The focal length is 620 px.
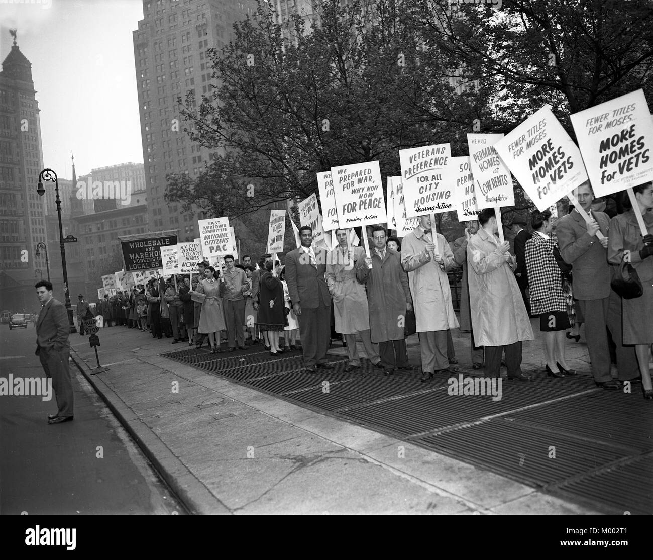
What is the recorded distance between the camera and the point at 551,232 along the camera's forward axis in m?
9.34

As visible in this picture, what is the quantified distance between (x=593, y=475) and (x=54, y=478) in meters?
4.74

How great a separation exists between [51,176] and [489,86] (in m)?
20.6

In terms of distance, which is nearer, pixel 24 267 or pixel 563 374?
pixel 563 374

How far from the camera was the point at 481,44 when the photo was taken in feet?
46.2

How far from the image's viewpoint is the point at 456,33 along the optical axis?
14.5 meters

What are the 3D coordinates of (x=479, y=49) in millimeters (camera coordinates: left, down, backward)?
(-3526, -5292, -14234)

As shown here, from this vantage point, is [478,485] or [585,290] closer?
[478,485]

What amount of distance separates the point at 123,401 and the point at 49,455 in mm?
2803

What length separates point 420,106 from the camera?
1573cm

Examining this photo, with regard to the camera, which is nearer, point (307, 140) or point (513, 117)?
point (513, 117)

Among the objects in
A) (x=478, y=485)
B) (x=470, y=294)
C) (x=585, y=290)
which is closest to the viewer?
(x=478, y=485)

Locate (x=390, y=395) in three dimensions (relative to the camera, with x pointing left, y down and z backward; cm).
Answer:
(-79, 143, -770)

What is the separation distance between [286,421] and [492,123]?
1099 centimetres

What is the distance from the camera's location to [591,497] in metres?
3.99

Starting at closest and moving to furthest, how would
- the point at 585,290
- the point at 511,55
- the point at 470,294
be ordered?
1. the point at 585,290
2. the point at 470,294
3. the point at 511,55

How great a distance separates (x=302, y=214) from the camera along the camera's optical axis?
40.5 ft

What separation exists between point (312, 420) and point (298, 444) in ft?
3.14

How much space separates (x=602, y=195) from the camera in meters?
5.85

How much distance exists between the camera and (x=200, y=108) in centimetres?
2097

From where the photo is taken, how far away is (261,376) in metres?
10.4

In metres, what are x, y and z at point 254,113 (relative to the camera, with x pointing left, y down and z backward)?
(2.29, -5.26, -19.64)

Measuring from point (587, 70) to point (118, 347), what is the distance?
646 inches
